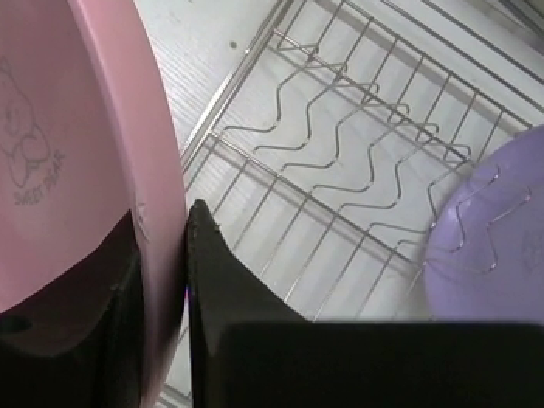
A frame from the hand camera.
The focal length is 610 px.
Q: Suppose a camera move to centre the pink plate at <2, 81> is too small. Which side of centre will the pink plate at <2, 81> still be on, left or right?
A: Left.
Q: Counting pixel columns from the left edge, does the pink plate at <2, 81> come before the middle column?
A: Yes.
